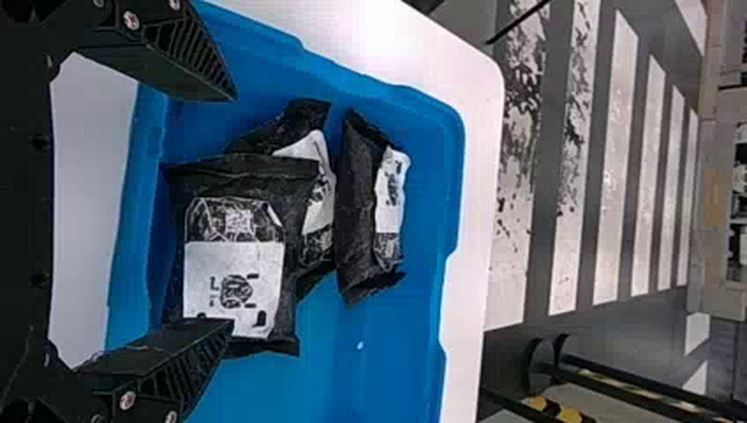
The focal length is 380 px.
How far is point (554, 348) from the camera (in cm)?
242.3
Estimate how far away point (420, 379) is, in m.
0.317
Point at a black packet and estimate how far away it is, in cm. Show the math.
Position in the image: (240, 192)
Opposite edges: (239, 357), (241, 156)
Span in the image = sqrt((241 - 239)^2 + (357 - 156)^2) = 201 px
Actual span ≈ 13.5 cm
Depth = focal length * actual span / span in the image = 380 * 13.5 / 201 = 25.5 cm
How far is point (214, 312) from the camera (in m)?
0.227
